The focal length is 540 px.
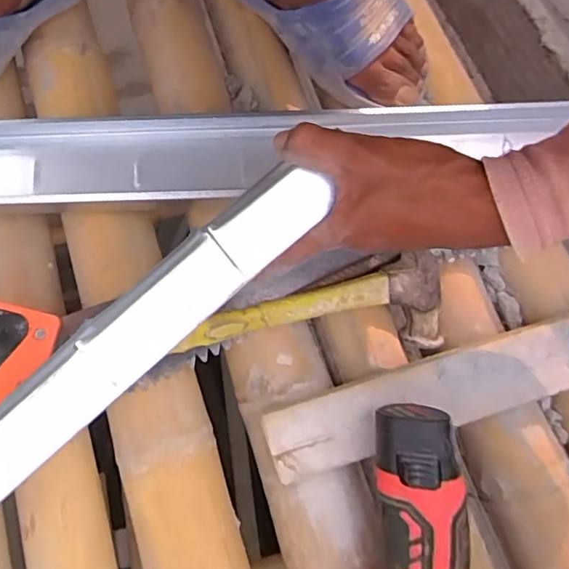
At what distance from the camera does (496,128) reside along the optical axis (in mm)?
498

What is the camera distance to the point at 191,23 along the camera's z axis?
1.640 ft

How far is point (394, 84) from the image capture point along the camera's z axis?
49.6cm

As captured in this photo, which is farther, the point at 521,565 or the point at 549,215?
the point at 521,565

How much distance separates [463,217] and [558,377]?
214 mm

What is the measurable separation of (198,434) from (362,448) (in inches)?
4.72

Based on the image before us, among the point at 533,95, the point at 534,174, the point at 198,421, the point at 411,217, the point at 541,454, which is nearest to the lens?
the point at 534,174

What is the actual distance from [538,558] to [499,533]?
1.08 inches

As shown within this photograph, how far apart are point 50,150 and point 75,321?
14.9 cm

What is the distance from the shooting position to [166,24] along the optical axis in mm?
485

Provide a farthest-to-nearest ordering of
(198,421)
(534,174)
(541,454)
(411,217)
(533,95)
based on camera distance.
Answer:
(533,95)
(541,454)
(198,421)
(411,217)
(534,174)

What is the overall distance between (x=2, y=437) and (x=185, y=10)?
0.416m

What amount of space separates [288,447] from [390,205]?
7.80 inches

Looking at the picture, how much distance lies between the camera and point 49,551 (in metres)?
0.405

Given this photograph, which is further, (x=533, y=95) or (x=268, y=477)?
(x=533, y=95)

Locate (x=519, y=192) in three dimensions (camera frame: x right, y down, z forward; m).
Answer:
(0.111, -0.050, 0.289)

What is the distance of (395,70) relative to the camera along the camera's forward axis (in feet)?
1.624

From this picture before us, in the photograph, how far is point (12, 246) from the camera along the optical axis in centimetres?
43.0

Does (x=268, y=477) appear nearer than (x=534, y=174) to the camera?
No

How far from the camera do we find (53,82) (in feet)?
1.443

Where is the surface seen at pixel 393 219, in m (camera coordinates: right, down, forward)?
(0.058, -0.041, 0.321)

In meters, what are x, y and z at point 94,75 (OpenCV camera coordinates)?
(-0.177, -0.196, 0.457)

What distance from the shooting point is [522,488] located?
0.491 metres
